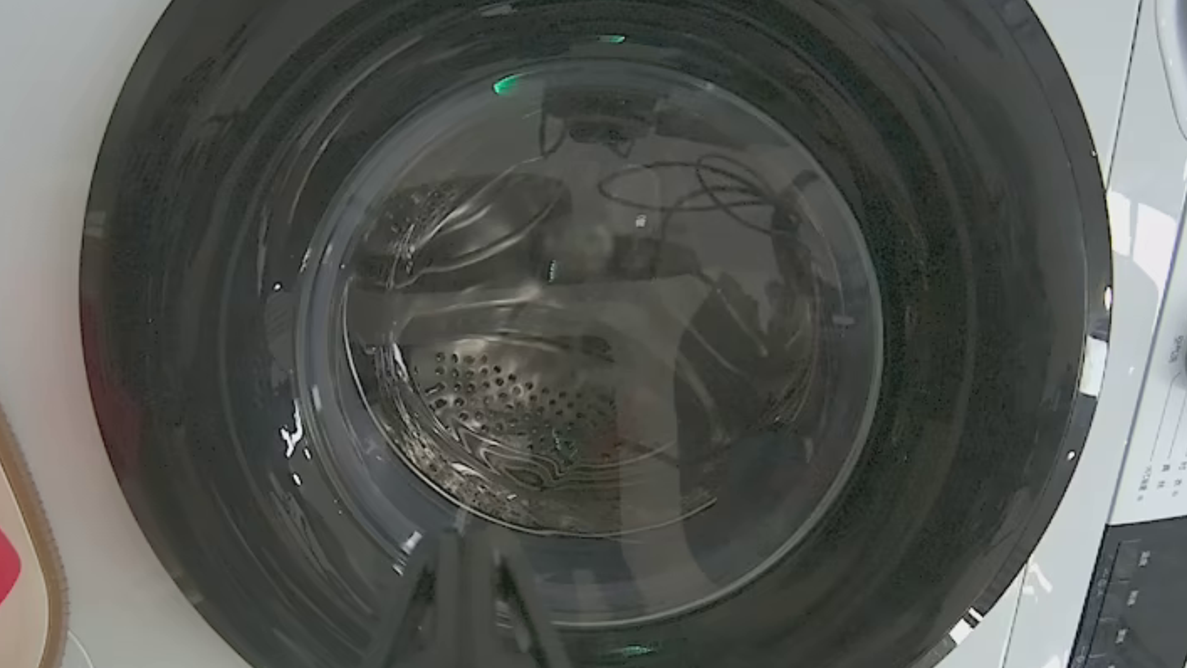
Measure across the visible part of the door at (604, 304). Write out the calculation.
True span ≈ 44.0 cm
Edges: (81, 304), (1103, 304)
Apparent span = 1103 - 81 = 1022 px
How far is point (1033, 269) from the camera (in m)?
0.33
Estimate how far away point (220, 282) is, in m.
0.37
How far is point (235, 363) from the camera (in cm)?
39.0
